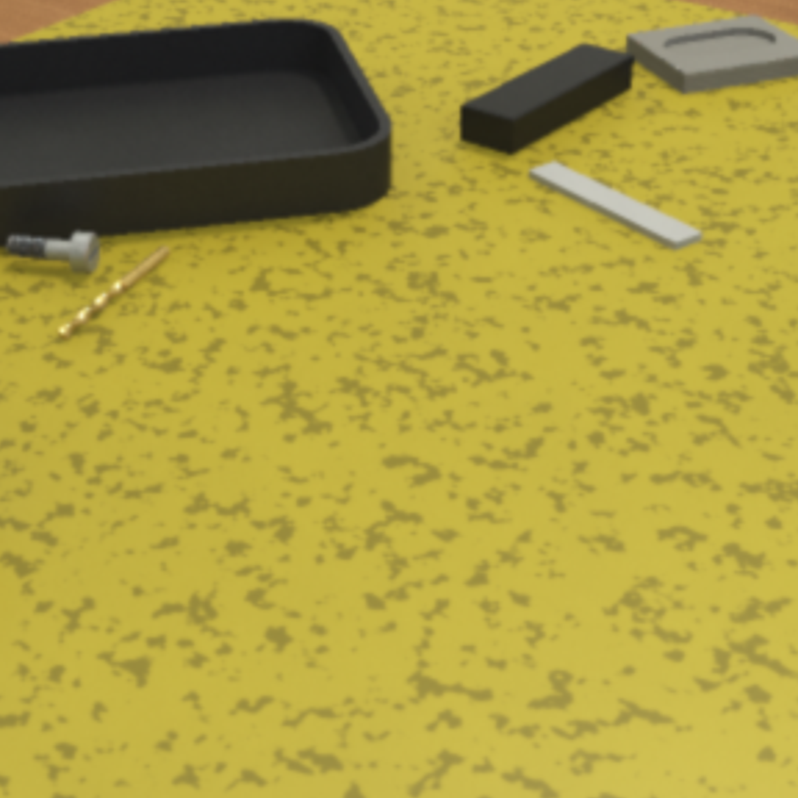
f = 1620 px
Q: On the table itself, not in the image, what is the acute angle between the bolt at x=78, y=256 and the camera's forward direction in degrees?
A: Approx. 79°.
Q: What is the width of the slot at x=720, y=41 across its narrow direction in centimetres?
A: Approx. 3 cm.
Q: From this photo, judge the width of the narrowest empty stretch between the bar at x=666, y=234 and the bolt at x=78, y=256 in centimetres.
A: Approx. 18 cm.
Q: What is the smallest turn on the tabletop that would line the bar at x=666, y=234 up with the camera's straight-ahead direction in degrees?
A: Approx. 38°.
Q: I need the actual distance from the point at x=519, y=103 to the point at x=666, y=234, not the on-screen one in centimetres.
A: Approx. 11 cm.
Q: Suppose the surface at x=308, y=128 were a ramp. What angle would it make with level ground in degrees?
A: Approx. 0°.
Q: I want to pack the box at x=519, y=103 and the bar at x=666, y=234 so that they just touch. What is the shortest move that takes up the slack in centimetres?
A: Approx. 2 cm.
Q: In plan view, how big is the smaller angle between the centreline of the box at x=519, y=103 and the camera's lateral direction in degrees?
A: Approx. 52°.
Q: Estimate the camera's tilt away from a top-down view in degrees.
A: Approx. 58°.
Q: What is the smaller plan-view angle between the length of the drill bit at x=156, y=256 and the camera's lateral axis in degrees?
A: Approx. 66°.
